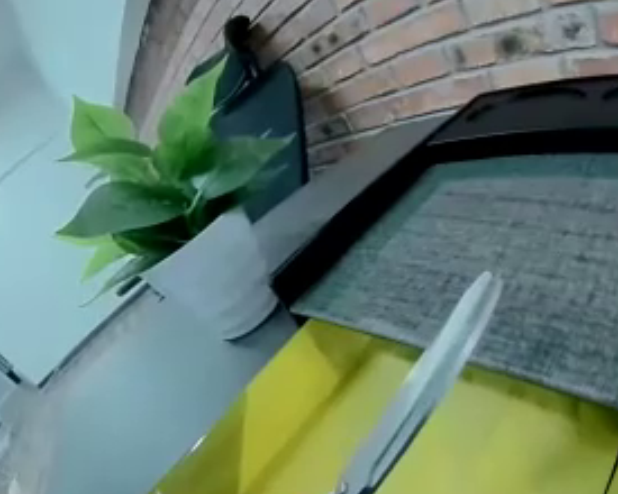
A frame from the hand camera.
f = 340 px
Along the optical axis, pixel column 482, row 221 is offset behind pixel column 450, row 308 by 0.03 m.
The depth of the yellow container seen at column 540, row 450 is 0.10 m.
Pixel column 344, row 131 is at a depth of 0.83 m.
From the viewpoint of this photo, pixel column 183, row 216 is 0.25 m away.
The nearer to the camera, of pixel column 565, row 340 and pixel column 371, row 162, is pixel column 565, row 340.
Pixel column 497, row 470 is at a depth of 0.10 m.
